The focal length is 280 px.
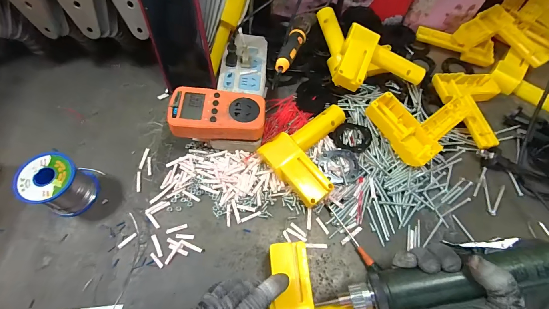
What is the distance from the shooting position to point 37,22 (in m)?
0.417

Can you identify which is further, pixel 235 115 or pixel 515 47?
pixel 515 47

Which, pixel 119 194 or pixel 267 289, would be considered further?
pixel 119 194

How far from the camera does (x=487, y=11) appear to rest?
1.843ft

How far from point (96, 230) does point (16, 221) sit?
10.8 cm

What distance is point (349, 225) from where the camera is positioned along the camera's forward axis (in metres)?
0.389

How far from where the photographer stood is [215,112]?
37.7 centimetres

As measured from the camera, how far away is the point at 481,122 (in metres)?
0.454

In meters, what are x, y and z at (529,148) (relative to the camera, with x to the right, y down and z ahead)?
(0.421, -0.010, 0.459)

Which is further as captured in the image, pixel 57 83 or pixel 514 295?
pixel 57 83

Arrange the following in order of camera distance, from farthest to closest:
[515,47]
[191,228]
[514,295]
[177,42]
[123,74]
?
[515,47]
[123,74]
[177,42]
[191,228]
[514,295]

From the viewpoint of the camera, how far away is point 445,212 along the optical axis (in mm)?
409

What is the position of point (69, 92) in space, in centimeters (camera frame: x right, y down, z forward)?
(-34.2, -10.4, 46.4)

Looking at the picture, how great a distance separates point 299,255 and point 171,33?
36.8 cm

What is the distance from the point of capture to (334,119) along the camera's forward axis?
0.428 meters

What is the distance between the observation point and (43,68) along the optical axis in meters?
0.471

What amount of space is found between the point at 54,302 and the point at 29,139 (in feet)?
0.818

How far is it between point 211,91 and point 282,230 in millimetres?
219

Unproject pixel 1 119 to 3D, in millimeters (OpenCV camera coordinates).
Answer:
(-432, -55, 440)

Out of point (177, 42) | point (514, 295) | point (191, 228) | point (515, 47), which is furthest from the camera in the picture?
point (515, 47)

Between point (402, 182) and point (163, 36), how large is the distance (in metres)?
0.420

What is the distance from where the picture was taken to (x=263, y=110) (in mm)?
387

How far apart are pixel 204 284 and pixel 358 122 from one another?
329 millimetres
